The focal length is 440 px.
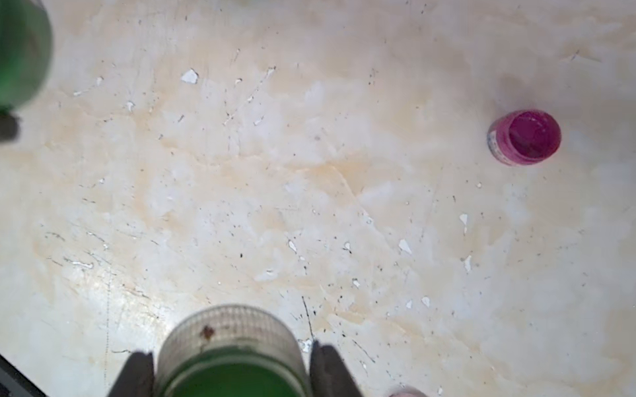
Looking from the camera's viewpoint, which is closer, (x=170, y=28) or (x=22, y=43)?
(x=22, y=43)

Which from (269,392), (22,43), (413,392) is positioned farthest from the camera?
(413,392)

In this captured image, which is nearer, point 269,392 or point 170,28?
point 269,392

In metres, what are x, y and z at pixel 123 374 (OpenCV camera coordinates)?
(-0.038, 0.031, 0.086)

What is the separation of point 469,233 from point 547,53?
13.0cm

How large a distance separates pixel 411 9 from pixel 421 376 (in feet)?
0.791

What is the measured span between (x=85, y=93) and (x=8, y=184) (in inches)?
3.92

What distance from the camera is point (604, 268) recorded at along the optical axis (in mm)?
340

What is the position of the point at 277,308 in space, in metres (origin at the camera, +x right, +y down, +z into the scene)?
(-0.033, 0.072, 0.339)

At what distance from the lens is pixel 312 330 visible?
1.114ft

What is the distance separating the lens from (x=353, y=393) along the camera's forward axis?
0.289 ft

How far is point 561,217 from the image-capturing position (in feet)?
1.115

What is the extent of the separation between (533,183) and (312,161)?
14.8cm

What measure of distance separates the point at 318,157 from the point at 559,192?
15.9 centimetres

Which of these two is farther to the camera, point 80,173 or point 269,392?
point 80,173

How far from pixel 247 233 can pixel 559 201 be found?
211 mm

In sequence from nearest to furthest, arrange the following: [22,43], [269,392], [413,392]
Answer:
1. [22,43]
2. [269,392]
3. [413,392]

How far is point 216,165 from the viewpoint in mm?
340

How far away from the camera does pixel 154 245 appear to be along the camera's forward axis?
0.340 meters

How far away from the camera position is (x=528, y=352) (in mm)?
339

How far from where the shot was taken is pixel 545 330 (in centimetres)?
33.9

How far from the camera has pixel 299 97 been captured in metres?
0.340

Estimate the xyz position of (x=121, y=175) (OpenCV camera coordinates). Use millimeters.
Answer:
(-161, -17, 340)
